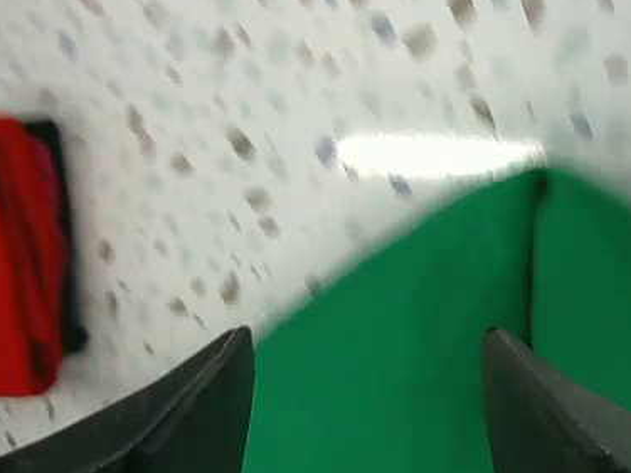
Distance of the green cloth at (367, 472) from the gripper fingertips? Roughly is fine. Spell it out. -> Two hundred sixty-eight millimetres.
